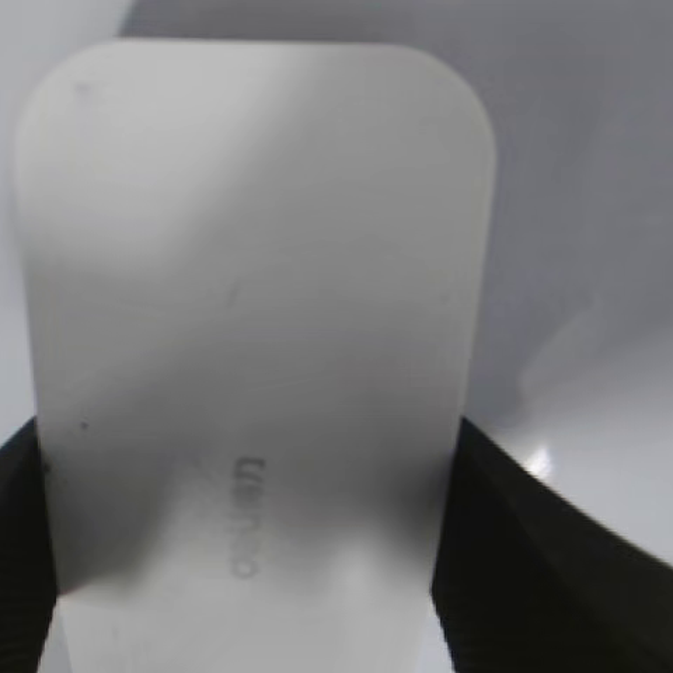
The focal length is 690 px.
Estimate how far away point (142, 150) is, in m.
0.088
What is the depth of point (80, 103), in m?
0.087
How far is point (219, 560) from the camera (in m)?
0.109
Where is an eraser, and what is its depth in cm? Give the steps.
Position in the image: (254, 351)
Opposite edges: (32, 356), (470, 356)
Span in the image = 470 - 32 = 438 px
Real span ≈ 6.2 cm
Depth = focal length × real span / span in the image = 690 × 6.2 / 438 = 9.8 cm
